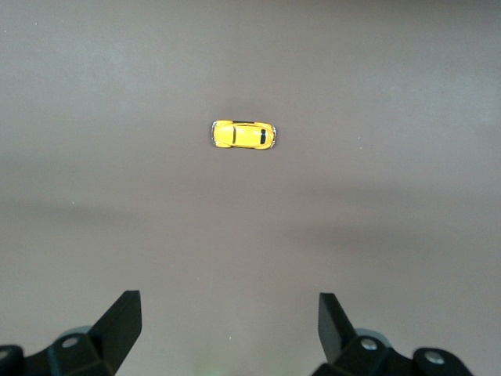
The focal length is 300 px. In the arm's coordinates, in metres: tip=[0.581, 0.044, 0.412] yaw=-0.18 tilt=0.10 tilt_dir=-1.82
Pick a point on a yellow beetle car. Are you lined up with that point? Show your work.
Yellow beetle car: pixel (230, 133)
Going straight down, the gripper lands at: (245, 175)
Error right in the picture ≈ -0.023 m
Error up in the picture ≈ 0.077 m
Picture right, in the arm's axes = (cos(yaw), sin(yaw)) = (cos(-0.18), sin(-0.18)) = (0.984, -0.179)
Picture up, in the arm's axes = (-sin(yaw), cos(yaw)) = (0.179, 0.984)
Move = error right * picture right + error up * picture up = -0.023 * (0.984, -0.179) + 0.077 * (0.179, 0.984) = (-0.009, 0.080) m
Target = tip + move = (0.581, 0.044) + (-0.009, 0.080) = (0.572, 0.124) m
Distance to move = sqrt((-0.009)^2 + 0.080^2) = 0.081 m
Lined up (within 0.02 m)? 0.081 >= 0.02, so no
